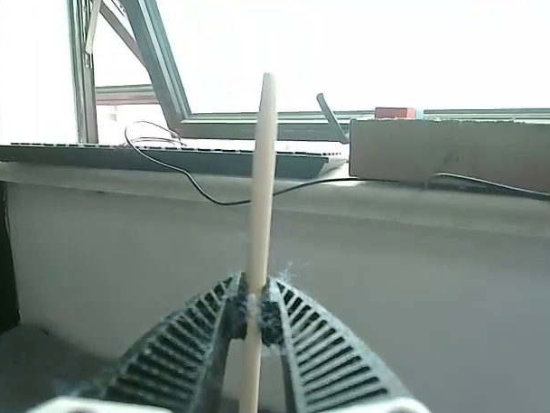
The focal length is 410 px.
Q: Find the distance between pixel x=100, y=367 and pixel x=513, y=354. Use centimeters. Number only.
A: 49.4
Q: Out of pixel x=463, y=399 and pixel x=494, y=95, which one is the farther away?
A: pixel x=494, y=95
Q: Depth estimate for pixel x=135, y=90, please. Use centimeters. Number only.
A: 105.7
